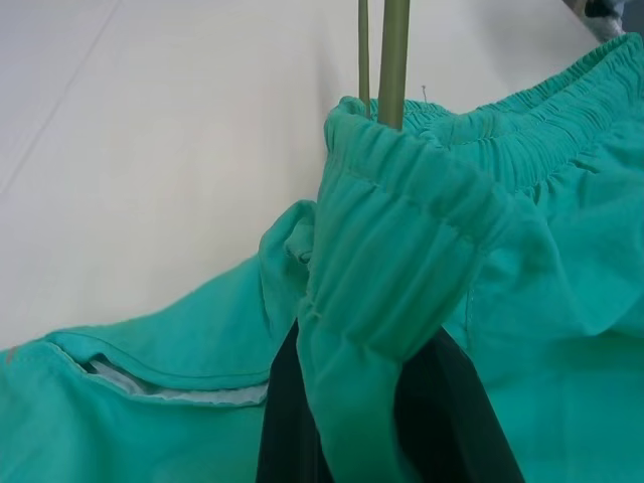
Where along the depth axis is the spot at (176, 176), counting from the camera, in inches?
8.3 in
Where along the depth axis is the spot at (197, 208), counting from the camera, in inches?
7.7 in
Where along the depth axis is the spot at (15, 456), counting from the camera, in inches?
4.6 in
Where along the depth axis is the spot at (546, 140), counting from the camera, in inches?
4.6 in
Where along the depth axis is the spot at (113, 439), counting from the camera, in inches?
4.7 in
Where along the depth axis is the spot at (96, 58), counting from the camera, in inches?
12.0 in
